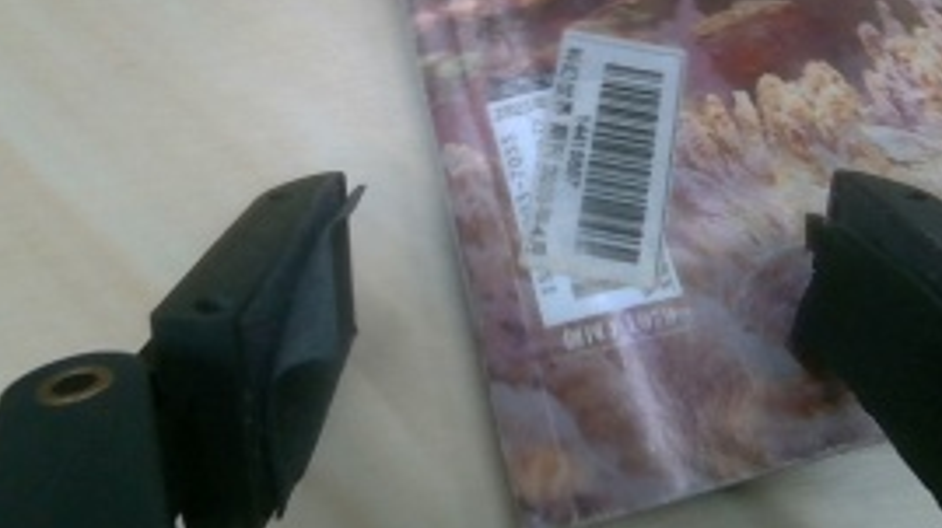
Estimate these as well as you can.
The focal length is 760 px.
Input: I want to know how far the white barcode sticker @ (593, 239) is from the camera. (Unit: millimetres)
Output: 124 mm.
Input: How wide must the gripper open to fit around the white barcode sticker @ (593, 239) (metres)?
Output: 0.021 m.
